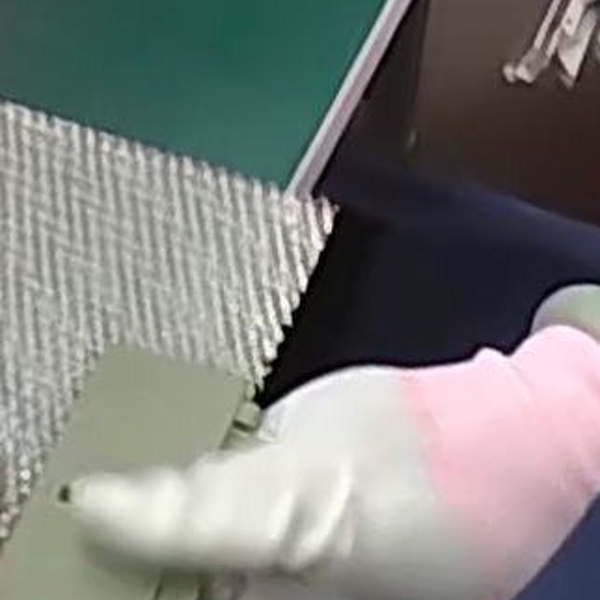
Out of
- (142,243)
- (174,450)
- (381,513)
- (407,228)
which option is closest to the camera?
(381,513)

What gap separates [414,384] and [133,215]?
10.0cm

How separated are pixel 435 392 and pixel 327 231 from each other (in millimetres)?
65

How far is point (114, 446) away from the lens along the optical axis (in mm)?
344

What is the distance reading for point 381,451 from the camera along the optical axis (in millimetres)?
312

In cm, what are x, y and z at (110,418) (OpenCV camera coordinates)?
(-4.7, 2.9, 34.6)

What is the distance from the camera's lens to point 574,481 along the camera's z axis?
1.029 feet

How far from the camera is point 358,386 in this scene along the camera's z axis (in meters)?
0.335

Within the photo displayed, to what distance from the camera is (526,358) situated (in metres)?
0.332

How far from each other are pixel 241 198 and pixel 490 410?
101mm

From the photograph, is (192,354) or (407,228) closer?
(192,354)

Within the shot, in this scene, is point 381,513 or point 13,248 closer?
point 381,513

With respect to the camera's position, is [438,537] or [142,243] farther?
[142,243]

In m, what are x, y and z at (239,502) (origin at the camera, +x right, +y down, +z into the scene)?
(-0.014, 0.045, 0.312)

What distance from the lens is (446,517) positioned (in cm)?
30.7

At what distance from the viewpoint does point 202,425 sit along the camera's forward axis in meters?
0.345

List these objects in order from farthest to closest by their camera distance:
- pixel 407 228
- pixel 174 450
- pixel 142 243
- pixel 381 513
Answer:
pixel 407 228
pixel 142 243
pixel 174 450
pixel 381 513

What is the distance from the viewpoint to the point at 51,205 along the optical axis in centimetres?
38.5

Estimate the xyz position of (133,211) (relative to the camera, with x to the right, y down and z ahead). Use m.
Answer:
(-0.047, -0.025, 0.384)

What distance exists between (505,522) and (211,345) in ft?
0.313

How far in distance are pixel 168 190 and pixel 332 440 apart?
101 millimetres

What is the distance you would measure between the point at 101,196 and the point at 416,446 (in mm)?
126

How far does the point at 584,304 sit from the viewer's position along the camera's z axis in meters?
0.336
